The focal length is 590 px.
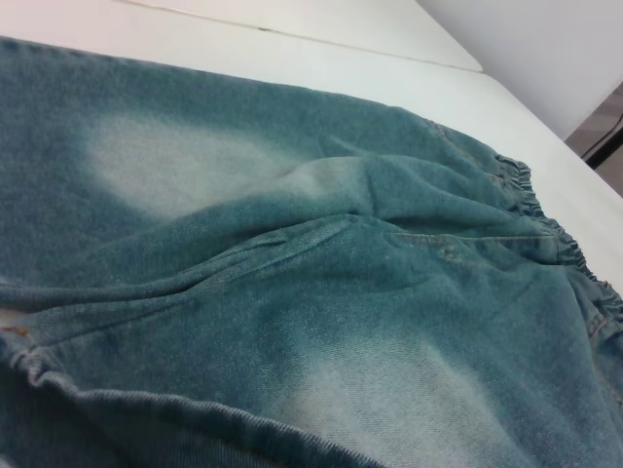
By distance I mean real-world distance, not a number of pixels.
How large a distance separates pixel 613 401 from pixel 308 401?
225mm

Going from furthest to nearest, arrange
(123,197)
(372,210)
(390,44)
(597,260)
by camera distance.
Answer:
(390,44) > (597,260) > (372,210) > (123,197)

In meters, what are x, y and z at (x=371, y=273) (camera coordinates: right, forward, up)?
(0.036, 0.322, -0.020)

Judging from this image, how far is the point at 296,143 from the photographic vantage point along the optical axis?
0.398m

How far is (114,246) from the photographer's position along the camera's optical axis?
0.257 metres

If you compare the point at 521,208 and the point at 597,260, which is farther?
the point at 597,260

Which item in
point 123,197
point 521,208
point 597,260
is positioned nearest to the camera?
point 123,197

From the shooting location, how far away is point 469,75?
80.1cm

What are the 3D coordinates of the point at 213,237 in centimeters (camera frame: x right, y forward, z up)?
(-4.4, 28.1, 0.0)

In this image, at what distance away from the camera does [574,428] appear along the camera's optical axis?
32.6 cm

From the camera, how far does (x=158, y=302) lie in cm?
23.7

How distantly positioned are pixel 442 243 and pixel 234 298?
0.552 ft

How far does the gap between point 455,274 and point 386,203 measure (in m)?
0.061

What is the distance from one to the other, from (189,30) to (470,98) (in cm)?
39.4

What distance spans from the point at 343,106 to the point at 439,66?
35.6cm

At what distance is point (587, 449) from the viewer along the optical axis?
1.046 feet

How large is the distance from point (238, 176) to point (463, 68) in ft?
1.855

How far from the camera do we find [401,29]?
30.71 inches

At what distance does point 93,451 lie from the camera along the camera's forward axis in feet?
0.610

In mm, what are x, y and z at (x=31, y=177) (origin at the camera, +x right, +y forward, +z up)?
(-120, 263, 26)

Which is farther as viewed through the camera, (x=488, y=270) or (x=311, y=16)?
(x=311, y=16)

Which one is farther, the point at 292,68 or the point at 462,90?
the point at 462,90

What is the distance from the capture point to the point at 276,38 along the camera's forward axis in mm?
536
